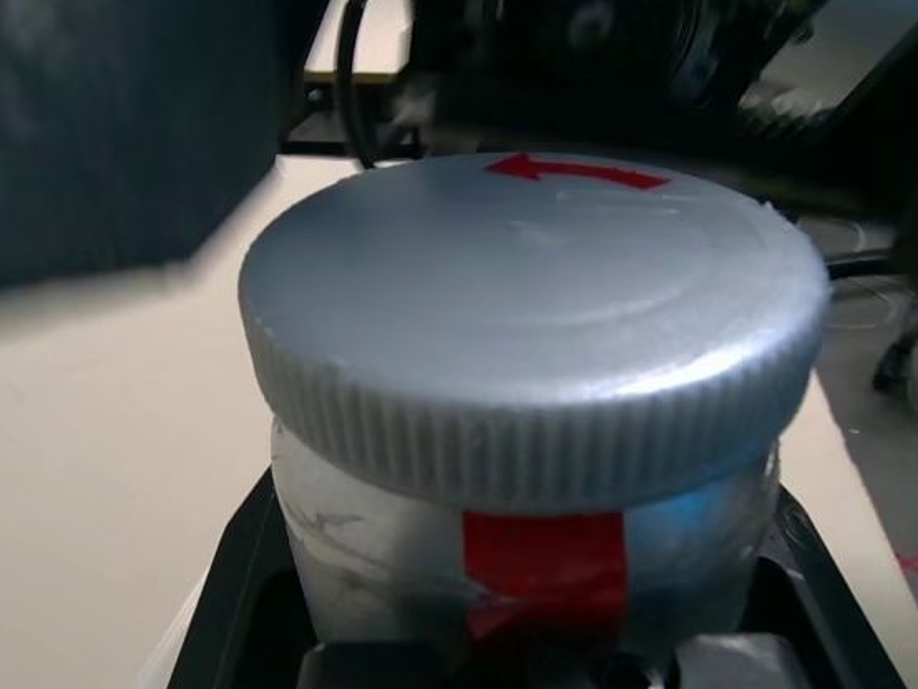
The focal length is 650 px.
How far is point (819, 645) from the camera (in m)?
0.071
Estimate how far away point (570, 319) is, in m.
0.061
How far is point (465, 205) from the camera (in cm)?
8.2
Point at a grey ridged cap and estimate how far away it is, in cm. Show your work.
Position in the image: (533, 334)
Edges: (246, 332), (820, 332)
Size in pixels = 820 - 246 = 574 px
Physical size ≈ 5.6 cm
Distance from the camera = focal length * physical size / size in pixels = 650 * 5.6 / 574 = 6.3 cm
